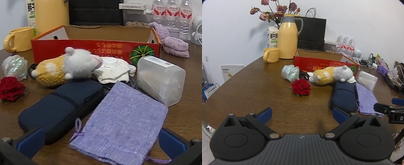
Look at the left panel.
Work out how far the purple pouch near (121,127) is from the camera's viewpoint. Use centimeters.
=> It's about 22.8 cm away.
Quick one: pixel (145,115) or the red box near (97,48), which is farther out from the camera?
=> It's the red box near (97,48).
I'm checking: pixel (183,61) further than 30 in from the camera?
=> no
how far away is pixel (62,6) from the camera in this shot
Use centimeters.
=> I'd estimate 62.4 cm.
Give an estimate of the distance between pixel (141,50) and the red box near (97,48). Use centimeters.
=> They're about 10.4 cm apart.
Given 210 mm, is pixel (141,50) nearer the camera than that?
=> no
